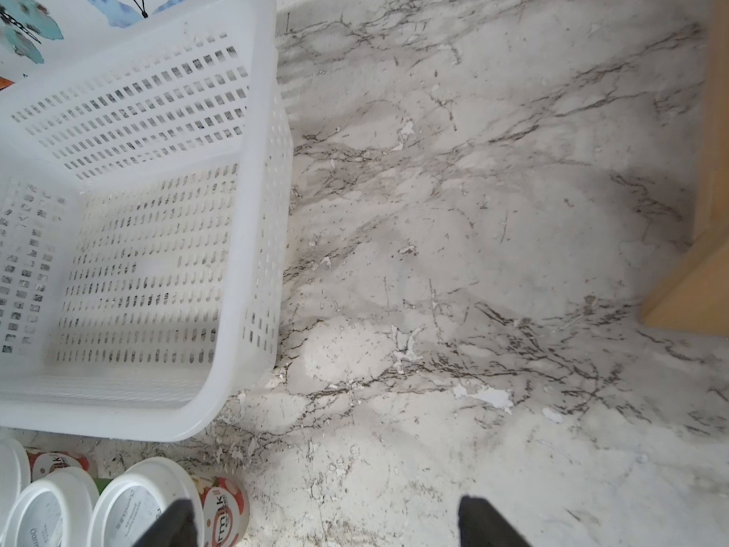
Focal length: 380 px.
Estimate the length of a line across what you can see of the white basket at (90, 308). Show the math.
Actual span ≈ 26.3 cm
Edge pixels: (72, 432), (104, 50)
Span in the image = √((104 − 72)² + (432 − 50)²) = 383 px
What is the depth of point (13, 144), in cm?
36.9
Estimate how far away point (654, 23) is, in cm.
23.5
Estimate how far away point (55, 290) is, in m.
0.398
